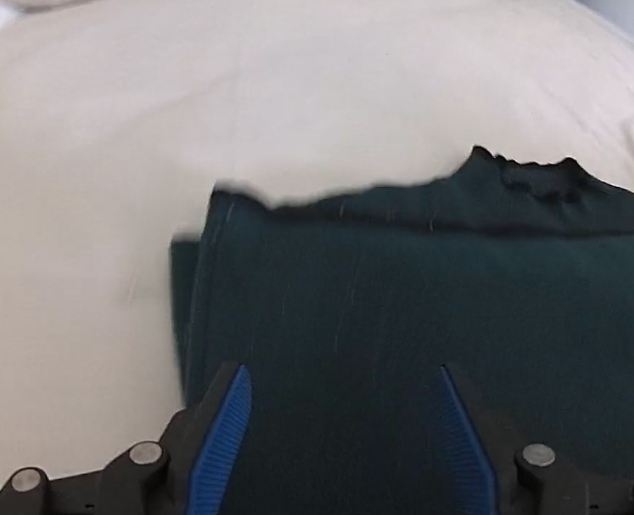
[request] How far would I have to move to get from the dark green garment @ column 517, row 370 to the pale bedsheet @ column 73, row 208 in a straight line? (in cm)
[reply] About 28.6 centimetres.
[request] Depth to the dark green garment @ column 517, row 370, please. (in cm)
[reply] About 18.5 centimetres.
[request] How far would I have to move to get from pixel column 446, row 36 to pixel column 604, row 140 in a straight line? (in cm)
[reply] About 26.9 centimetres.
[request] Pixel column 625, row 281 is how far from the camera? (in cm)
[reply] About 21.8 centimetres.
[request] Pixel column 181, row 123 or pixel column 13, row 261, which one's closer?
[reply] Pixel column 13, row 261.
